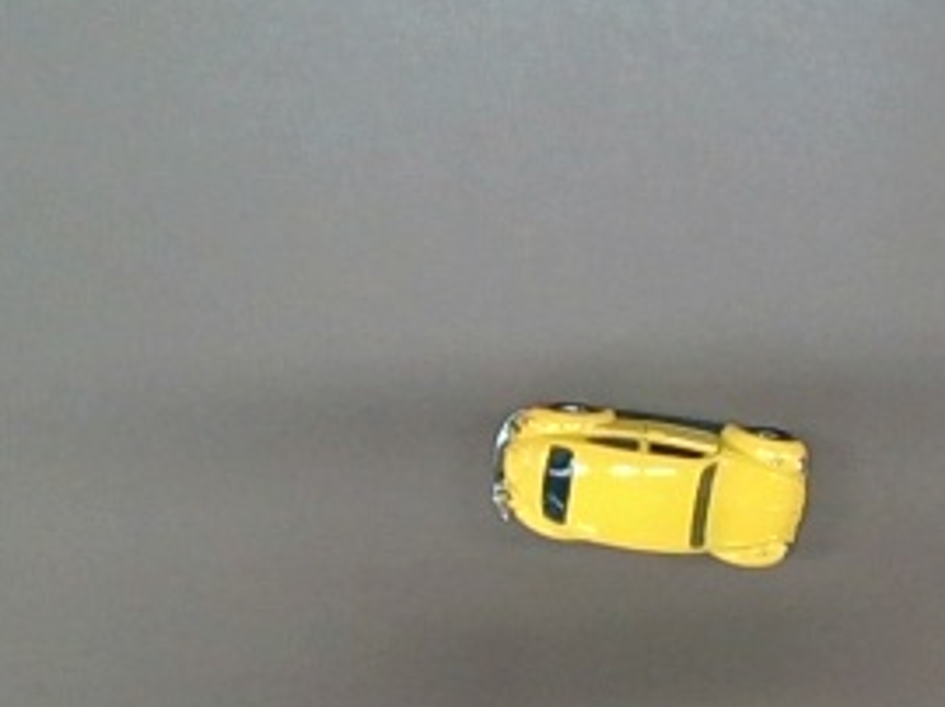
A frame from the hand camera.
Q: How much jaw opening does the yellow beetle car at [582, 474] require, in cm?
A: roughly 4.5 cm
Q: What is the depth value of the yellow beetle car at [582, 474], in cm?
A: 45.4 cm.
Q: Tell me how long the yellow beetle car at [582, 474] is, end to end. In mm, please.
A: Estimated 106 mm.
